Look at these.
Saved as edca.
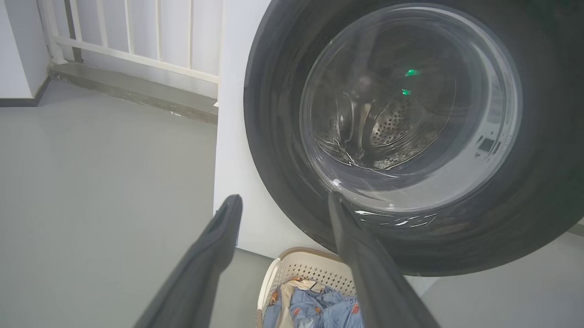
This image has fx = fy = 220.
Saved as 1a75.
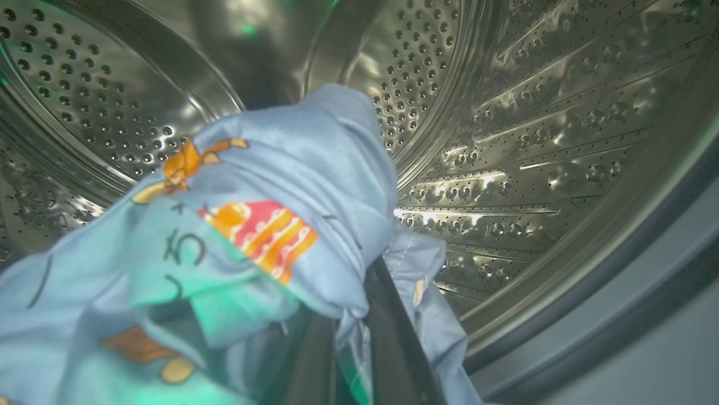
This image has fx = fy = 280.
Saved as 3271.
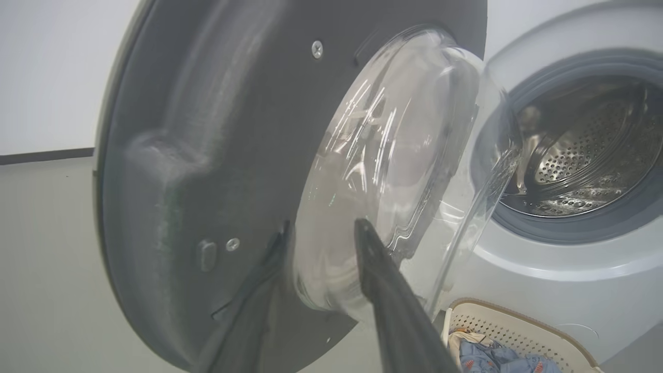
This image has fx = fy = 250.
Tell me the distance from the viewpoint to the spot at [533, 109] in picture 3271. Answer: Approx. 40.4cm.
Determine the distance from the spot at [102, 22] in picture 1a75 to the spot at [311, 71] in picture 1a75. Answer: Approx. 18.3cm.
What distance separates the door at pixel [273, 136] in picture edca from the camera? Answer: Approx. 41.6cm.
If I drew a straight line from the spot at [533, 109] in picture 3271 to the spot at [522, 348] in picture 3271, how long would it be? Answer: Approx. 51.5cm.
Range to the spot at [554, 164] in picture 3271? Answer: Approx. 44.7cm.
